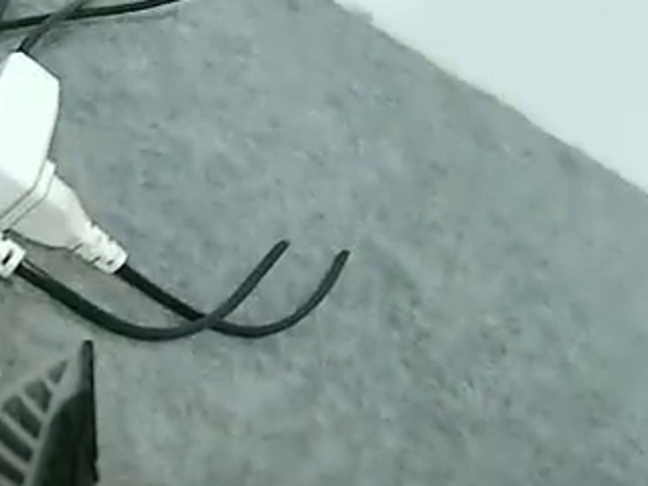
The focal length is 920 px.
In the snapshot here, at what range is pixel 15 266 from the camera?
0.657 ft

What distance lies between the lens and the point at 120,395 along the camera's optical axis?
0.209 meters

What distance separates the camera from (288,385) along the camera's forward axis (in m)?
0.246

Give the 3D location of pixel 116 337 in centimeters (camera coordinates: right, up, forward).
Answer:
(-4.9, -2.3, 21.4)

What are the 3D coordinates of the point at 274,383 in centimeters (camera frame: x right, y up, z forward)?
(-1.3, -3.7, 24.3)

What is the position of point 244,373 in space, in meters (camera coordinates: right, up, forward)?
(-0.020, -0.034, 0.237)

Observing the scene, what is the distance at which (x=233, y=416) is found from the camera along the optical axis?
230 mm

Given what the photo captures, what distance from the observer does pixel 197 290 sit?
24.1 centimetres

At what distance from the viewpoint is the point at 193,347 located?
0.229 meters

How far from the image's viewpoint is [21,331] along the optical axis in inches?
7.84

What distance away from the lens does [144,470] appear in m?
0.206

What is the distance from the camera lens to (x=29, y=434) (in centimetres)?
10.1
